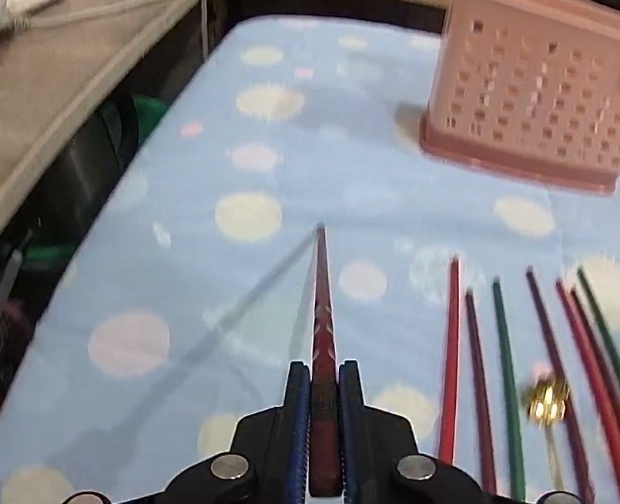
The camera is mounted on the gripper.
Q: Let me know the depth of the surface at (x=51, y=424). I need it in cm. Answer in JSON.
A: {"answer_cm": 21.7}
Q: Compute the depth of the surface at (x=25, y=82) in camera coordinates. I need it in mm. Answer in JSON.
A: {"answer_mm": 305}
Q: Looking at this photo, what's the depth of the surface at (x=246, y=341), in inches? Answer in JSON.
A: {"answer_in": 10.2}
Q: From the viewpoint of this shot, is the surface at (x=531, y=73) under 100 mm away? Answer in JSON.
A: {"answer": false}
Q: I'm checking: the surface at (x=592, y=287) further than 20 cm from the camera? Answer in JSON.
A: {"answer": true}
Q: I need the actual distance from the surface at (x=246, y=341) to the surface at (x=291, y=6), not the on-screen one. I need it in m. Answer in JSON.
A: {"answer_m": 0.543}
